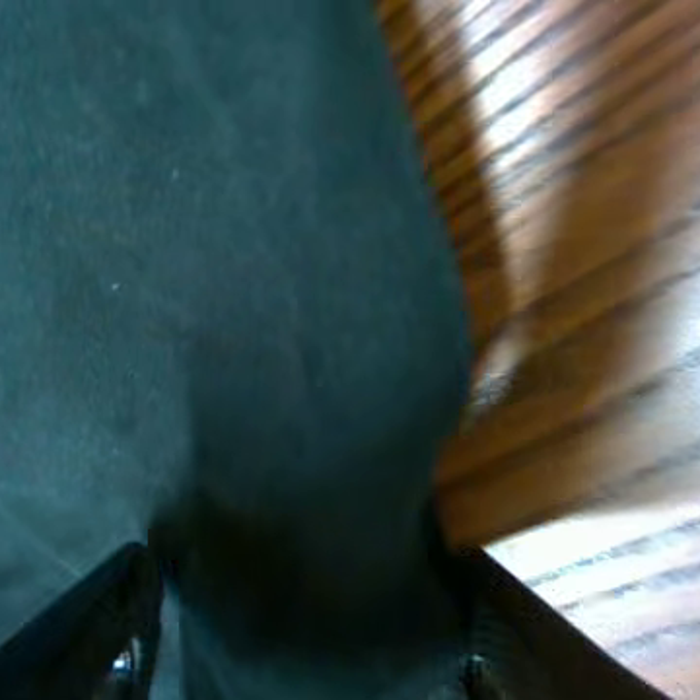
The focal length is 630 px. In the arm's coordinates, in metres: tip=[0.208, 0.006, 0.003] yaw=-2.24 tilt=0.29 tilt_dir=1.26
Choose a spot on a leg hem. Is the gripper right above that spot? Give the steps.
Leg hem: pixel (323, 485)
Spot straight below the gripper: (301, 563)
Gap right in the image ≈ 0.002 m
Gap up in the image ≈ 0.014 m
Image right, in the arm's axes = (cos(yaw), sin(yaw)) = (cos(-2.24), sin(-2.24)) = (-0.620, -0.784)
Image up, in the arm's axes = (-sin(yaw), cos(yaw)) = (0.784, -0.620)
Move = gap right * image right + gap up * image up = 0.002 * (-0.620, -0.784) + 0.014 * (0.784, -0.620) = (0.010, -0.010) m
New position = tip + move = (0.208, 0.006) + (0.010, -0.010) = (0.218, -0.004) m
Distance to move = sqrt(0.010^2 + (-0.010)^2) = 0.014 m
Lined up (within 0.02 m)? 0.014 < 0.02, so yes
